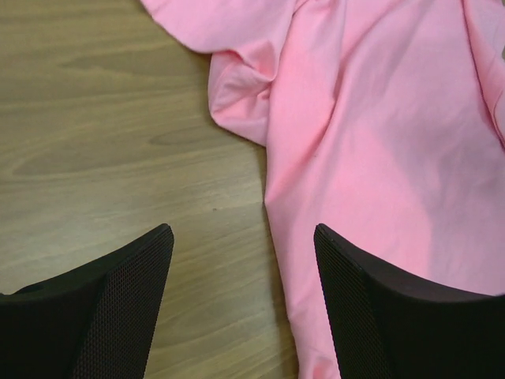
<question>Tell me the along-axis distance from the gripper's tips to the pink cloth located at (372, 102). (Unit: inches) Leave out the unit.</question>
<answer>7.9</answer>
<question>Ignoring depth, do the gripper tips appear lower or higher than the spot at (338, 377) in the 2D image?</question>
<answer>higher</answer>
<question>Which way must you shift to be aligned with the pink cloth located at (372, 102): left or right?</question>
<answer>right</answer>
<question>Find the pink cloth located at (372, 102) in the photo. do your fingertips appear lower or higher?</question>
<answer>lower</answer>
